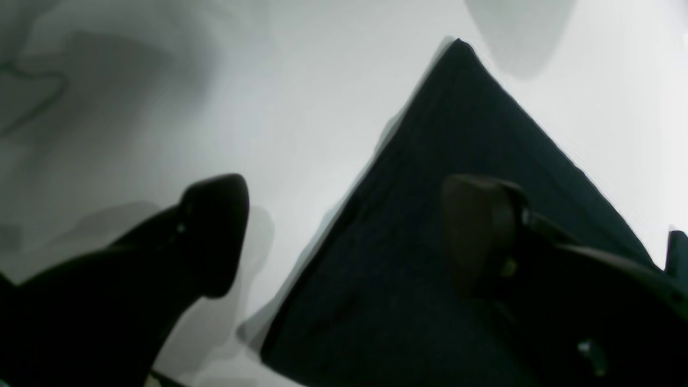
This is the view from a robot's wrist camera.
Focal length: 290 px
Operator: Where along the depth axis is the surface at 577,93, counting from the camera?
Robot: 33.2 cm
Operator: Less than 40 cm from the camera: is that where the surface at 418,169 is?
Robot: yep
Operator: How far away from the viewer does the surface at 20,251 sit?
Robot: 16.7 cm
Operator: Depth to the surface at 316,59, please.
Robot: 24.0 cm
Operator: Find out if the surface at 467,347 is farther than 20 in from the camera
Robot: nope
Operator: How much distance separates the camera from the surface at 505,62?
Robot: 30.4 cm
